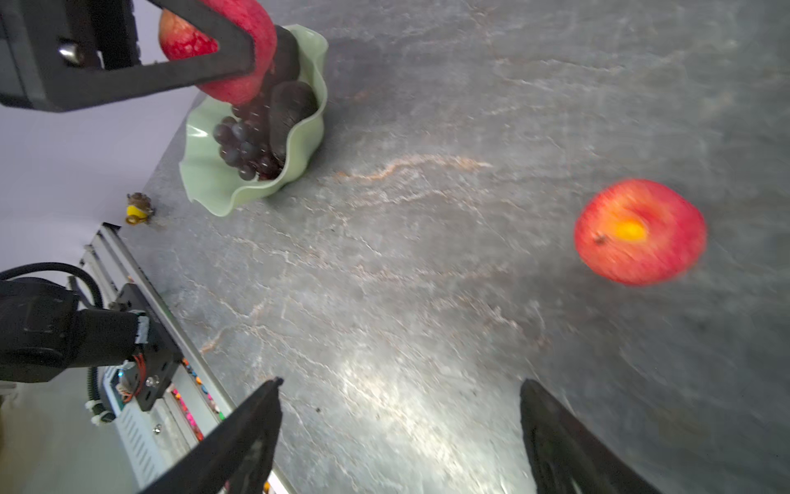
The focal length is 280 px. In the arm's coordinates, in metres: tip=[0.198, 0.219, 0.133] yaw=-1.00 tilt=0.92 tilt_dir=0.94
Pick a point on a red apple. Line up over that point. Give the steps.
Red apple: pixel (640, 234)
Spot straight below the gripper: (469, 372)
Offset right in the picture ≈ 0.103 m
Offset up in the picture ≈ 0.064 m
Picture right, in the arm's axes = (cos(yaw), sin(yaw)) = (cos(-1.00), sin(-1.00)) = (0.540, -0.841)
Picture up, in the arm's axes = (-sin(yaw), cos(yaw)) = (0.841, 0.540)
Move = offset right × picture right + offset up × picture up = 0.103 × (0.540, -0.841) + 0.064 × (0.841, 0.540) = (0.109, -0.052) m
New position = tip + move = (0.198, 0.219) + (0.109, -0.052) = (0.307, 0.167) m
Length of the move = √(0.109² + (-0.052)²) = 0.121 m
Lined up before the move (within 0.02 m)? 0.121 ≥ 0.02, so no
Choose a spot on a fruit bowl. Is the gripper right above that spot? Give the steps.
Fruit bowl: pixel (215, 186)
Spot straight below the gripper: (469, 372)
Offset right in the picture ≈ -0.276 m
Offset up in the picture ≈ 0.190 m
Picture right, in the arm's axes = (cos(yaw), sin(yaw)) = (cos(-1.00), sin(-1.00)) = (0.540, -0.841)
Picture up, in the arm's axes = (-sin(yaw), cos(yaw)) = (0.841, 0.540)
Move = offset right × picture right + offset up × picture up = -0.276 × (0.540, -0.841) + 0.190 × (0.841, 0.540) = (0.011, 0.335) m
New position = tip + move = (0.198, 0.219) + (0.011, 0.335) = (0.209, 0.554) m
Length of the move = √(0.011² + 0.335²) = 0.335 m
Lined up (within 0.02 m)? 0.335 ≥ 0.02, so no
